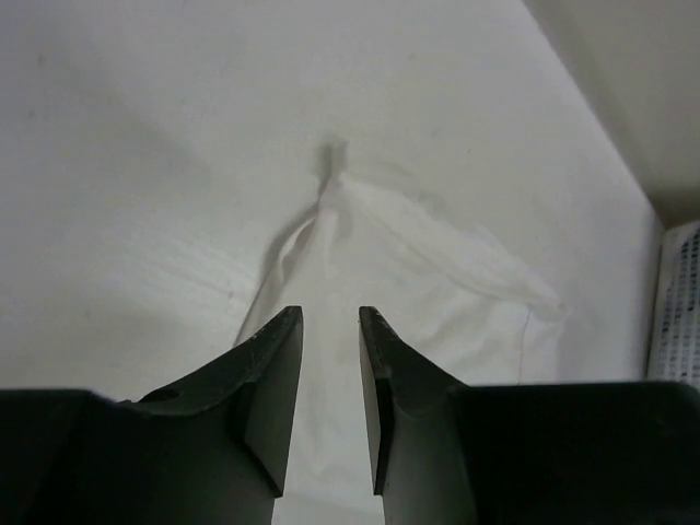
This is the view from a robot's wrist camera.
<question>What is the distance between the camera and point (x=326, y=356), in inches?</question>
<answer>Around 10.4 in.</answer>
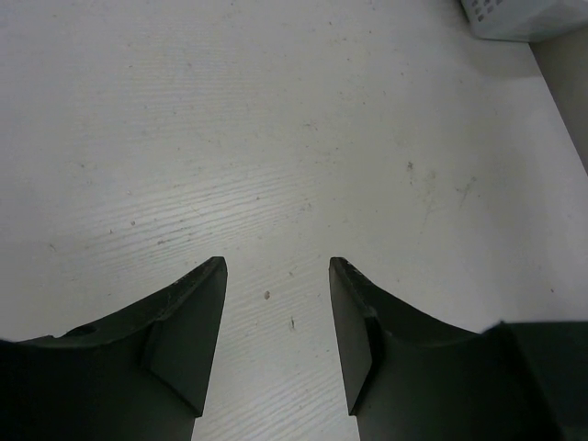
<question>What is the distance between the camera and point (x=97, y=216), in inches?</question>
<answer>Around 8.3 in.</answer>
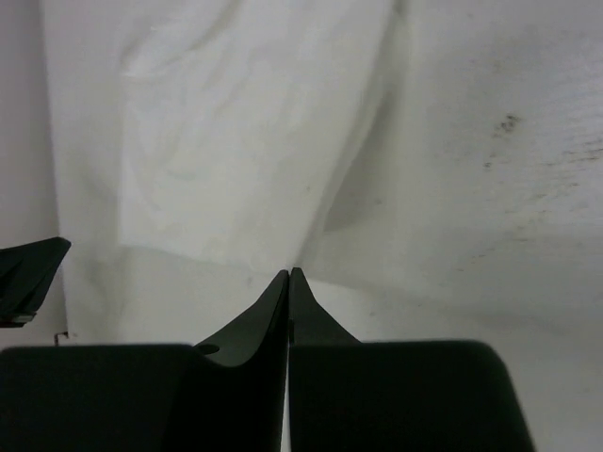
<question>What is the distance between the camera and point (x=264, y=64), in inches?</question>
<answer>Around 9.8 in.</answer>
